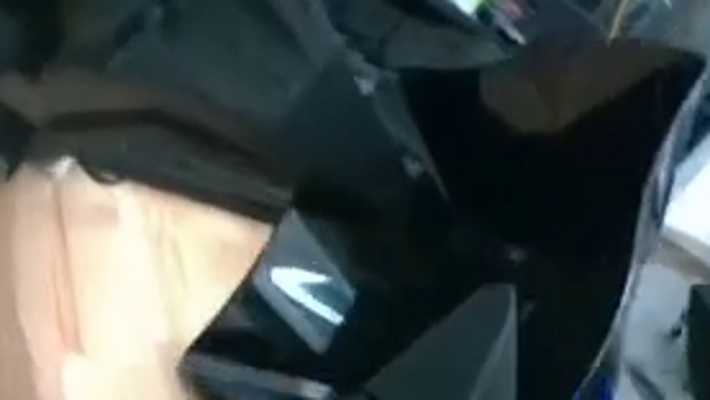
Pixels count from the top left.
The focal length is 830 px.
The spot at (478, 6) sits 8 feet from the camera.
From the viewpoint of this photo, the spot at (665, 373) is 11 feet away.
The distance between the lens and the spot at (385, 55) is 12 feet.
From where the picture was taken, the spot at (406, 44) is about 12 feet away.
